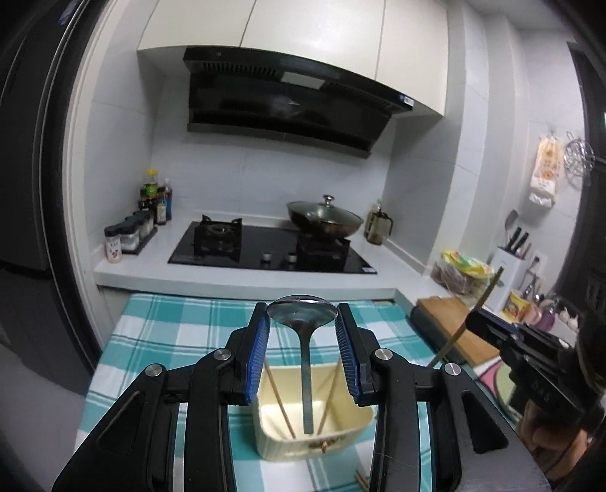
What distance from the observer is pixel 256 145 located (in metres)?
1.03

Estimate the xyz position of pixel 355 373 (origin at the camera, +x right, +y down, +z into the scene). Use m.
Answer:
(0.019, 0.042, 0.071)

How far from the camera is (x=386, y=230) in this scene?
3.940ft

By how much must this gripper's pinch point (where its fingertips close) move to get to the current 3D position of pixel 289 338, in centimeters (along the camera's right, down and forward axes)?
(-2.8, 18.8, 43.3)

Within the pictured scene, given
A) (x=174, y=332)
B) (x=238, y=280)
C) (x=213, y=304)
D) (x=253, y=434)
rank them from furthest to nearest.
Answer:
(x=238, y=280) → (x=213, y=304) → (x=174, y=332) → (x=253, y=434)

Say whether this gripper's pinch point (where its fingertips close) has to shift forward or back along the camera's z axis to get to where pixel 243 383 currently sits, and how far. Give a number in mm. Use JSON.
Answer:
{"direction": "back", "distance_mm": 65}

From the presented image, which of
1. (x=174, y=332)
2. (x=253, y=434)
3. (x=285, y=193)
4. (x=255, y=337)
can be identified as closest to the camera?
(x=255, y=337)

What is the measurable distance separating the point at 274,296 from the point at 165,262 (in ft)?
1.21

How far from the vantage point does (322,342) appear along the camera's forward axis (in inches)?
22.27

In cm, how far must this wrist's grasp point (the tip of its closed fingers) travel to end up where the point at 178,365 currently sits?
43.1

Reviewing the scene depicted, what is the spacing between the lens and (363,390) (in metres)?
0.06

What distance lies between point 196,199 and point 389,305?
0.99 metres

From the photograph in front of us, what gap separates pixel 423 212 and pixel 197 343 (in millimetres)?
1017

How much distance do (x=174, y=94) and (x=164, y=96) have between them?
0.174 ft

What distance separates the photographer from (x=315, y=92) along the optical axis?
2.631 ft

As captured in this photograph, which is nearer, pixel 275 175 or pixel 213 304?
pixel 213 304

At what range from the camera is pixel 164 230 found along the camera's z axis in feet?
2.92

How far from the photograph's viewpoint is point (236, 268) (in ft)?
2.37

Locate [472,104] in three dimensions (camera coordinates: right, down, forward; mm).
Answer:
(747, -637, 657)

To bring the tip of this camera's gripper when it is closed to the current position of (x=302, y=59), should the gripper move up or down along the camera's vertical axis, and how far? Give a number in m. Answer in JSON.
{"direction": "up", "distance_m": 0.683}

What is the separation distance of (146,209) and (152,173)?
170 millimetres

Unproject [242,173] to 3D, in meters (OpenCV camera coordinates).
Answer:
(-0.285, -0.374, 1.069)

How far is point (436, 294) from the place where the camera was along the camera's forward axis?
2.599 feet

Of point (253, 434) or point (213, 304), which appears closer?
point (253, 434)

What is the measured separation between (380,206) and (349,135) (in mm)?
456

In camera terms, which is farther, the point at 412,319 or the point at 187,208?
the point at 187,208

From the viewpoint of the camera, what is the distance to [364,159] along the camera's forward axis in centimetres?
118.0
